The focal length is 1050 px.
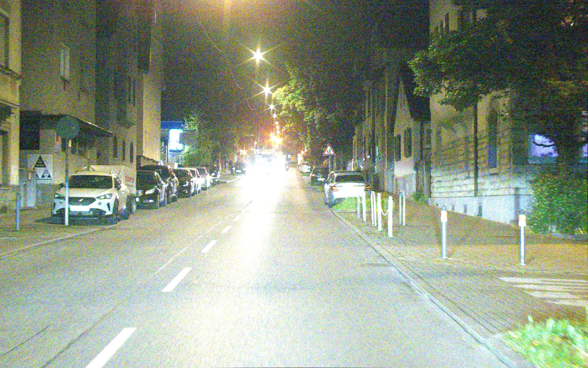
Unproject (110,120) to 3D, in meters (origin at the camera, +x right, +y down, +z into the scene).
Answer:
(-9.08, -2.94, 52.60)

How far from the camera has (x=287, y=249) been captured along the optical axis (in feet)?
66.2

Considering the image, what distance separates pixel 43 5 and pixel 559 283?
98.7 feet

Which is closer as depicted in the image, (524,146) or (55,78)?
(524,146)

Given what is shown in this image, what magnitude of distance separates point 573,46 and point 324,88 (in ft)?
132

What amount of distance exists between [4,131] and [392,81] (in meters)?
35.6

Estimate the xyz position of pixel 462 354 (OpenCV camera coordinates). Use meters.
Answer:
(1.44, 1.47, 8.87)

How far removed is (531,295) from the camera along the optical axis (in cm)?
1328

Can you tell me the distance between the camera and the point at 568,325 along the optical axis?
34.2 feet

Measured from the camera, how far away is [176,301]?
41.0 ft

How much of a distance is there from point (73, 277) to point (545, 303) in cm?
660

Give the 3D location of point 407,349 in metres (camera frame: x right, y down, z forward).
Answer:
(1.00, 1.46, 9.12)

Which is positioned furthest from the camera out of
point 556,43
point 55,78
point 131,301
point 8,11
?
point 55,78

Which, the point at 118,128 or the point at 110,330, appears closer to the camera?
the point at 110,330

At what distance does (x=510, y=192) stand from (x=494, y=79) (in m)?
7.10

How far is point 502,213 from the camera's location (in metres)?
29.7

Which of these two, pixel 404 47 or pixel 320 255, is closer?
pixel 320 255

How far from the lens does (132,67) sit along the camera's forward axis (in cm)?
5533

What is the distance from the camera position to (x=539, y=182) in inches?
1090

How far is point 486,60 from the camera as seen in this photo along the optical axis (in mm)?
21777

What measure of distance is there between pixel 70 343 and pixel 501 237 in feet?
53.2

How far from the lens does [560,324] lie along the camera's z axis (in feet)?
34.3

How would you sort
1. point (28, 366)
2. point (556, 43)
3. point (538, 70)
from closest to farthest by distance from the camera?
point (28, 366)
point (538, 70)
point (556, 43)
